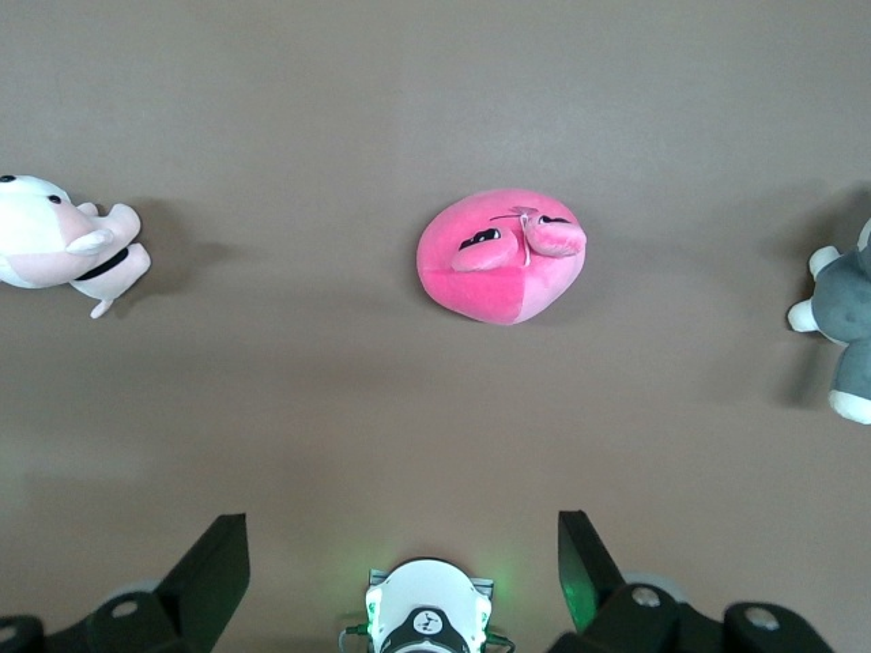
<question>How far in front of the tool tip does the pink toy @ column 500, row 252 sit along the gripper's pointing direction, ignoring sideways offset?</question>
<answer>346mm</answer>
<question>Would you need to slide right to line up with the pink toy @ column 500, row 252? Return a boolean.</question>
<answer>True</answer>
